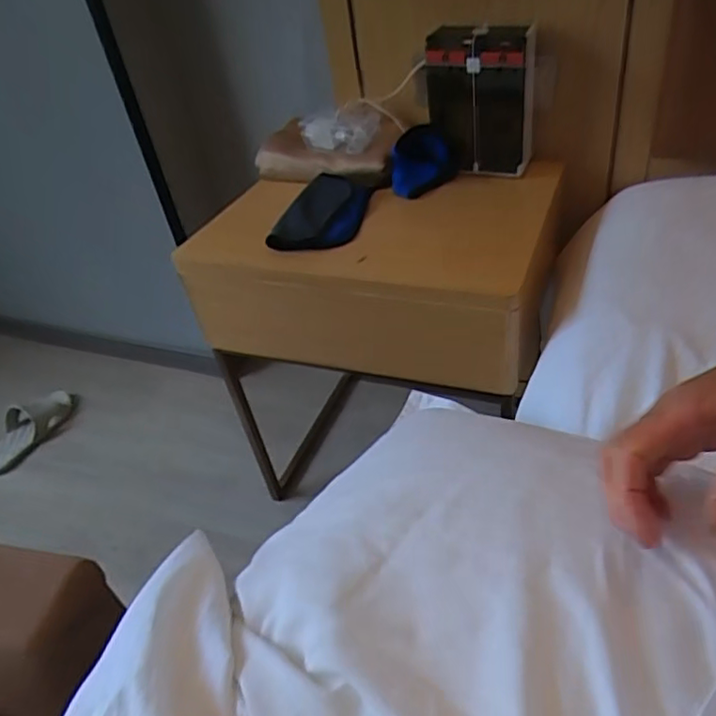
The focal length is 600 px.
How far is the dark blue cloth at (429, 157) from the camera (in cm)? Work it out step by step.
Edge pixels: (418, 124), (418, 197)
True span ~ 12.8 cm
Span in pixels = 197 - 124 = 73 px
Depth = focal length * true span / span in pixels = 600 * 12.8 / 73 = 105.2 cm
